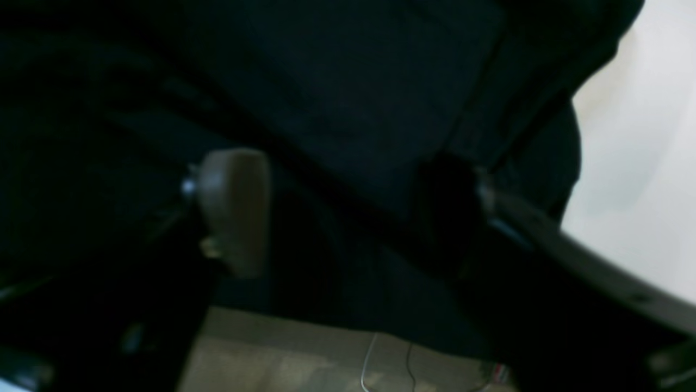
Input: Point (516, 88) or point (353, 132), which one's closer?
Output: Point (353, 132)
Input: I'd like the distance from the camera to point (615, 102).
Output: 6.4 inches
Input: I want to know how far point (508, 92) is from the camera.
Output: 5.3 inches
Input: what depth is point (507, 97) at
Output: 5.3 inches
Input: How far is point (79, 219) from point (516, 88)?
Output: 8.0 inches
